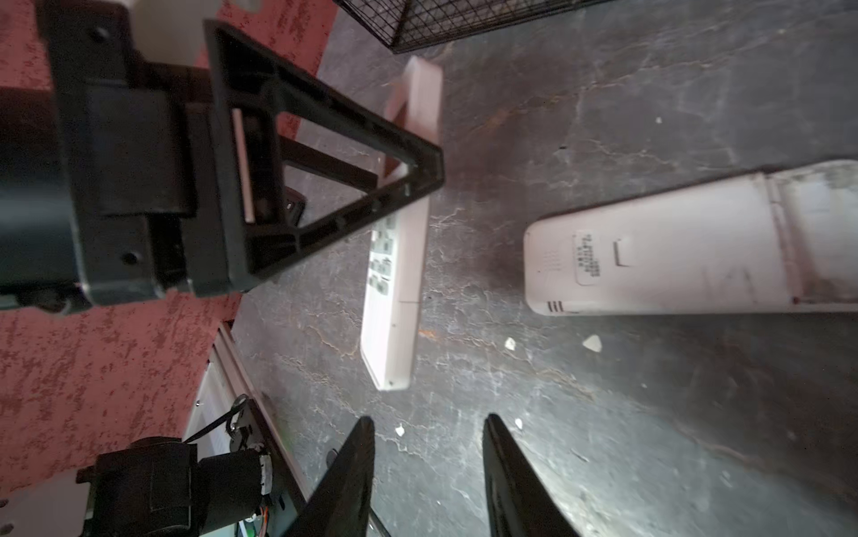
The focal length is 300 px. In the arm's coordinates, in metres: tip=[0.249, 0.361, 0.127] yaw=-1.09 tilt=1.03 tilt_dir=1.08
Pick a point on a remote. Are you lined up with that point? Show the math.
Remote: pixel (397, 250)
Where the gripper would land if it went straight down: (552, 402)
Gap right in the image ≈ -0.019 m
Gap up in the image ≈ 0.064 m
Image right, in the arm's axes = (cos(yaw), sin(yaw)) = (cos(-1.09), sin(-1.09)) = (0.462, -0.887)
Image up, in the arm's axes = (-sin(yaw), cos(yaw)) = (0.887, 0.462)
Move = gap right × image right + gap up × image up = -0.019 × (0.462, -0.887) + 0.064 × (0.887, 0.462) = (0.048, 0.046) m
Goal = tip + move = (0.249, 0.361) + (0.048, 0.046) = (0.297, 0.407) m
Length of the move = √(0.048² + 0.046²) = 0.066 m
Lined up (within 0.02 m)? 0.066 ≥ 0.02, so no
